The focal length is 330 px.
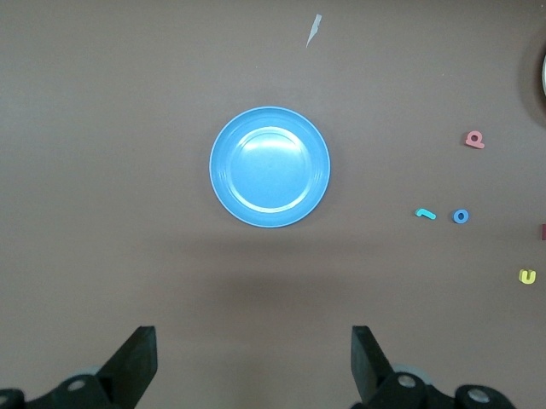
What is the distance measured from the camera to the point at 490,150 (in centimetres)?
55.5

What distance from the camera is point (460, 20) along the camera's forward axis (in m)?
0.529

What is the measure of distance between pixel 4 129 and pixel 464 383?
93.3 cm

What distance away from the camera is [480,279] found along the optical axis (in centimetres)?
58.2

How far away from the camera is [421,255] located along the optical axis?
578mm

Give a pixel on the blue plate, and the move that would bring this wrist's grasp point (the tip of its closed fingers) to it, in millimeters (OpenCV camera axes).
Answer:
(270, 166), offset (2, -133, 396)

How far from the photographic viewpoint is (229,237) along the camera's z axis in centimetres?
57.9

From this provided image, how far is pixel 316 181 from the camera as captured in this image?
556 mm

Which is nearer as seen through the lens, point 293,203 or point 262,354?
point 293,203

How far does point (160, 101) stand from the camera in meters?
0.552

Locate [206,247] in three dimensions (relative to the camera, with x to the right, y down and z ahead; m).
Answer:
(-0.122, 0.069, 0.581)

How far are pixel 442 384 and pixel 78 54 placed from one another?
86.3cm

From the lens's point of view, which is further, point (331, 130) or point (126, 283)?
point (126, 283)

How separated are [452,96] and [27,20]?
0.711m

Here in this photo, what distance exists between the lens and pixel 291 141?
554mm

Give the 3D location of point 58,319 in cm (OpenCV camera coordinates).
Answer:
(-40.0, 20.6, 60.3)

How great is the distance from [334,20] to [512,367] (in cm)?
68.8

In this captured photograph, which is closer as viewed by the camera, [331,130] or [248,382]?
[331,130]
